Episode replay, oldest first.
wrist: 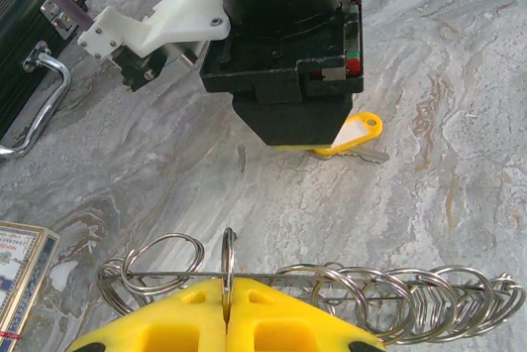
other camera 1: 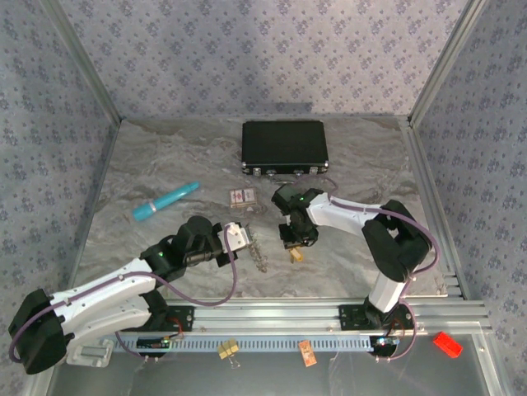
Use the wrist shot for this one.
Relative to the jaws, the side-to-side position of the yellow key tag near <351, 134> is 8.3 cm right.
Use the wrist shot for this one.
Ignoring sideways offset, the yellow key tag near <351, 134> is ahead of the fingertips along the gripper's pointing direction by 16.6 cm.
